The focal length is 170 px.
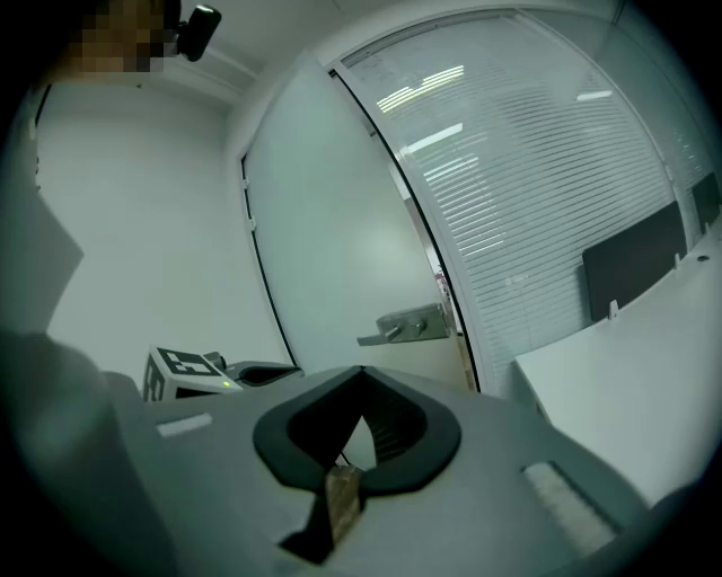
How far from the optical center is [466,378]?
1.646ft

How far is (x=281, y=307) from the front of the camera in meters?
0.83

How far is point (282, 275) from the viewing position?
800 millimetres

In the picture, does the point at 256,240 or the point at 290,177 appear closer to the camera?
the point at 290,177

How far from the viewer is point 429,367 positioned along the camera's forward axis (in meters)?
0.56

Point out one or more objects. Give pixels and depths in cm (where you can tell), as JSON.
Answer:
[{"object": "door", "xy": [327, 248], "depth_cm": 67.4}, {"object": "handle", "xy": [406, 329]}]

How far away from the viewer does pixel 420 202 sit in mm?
484

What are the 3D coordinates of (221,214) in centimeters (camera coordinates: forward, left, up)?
(93.1, 98.0, 48.7)

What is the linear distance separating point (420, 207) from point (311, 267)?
19.27 inches

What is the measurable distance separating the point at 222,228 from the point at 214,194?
29.9 cm

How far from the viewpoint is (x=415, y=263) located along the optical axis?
54.2cm

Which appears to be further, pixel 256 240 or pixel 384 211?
pixel 256 240

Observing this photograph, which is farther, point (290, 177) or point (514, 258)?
point (290, 177)

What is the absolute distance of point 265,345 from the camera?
0.87 meters

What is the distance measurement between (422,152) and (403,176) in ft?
0.34

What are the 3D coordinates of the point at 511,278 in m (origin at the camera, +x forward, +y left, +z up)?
(0.411, -0.440, 0.017)

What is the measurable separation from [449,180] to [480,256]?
0.25m

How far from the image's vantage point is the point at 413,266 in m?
0.55
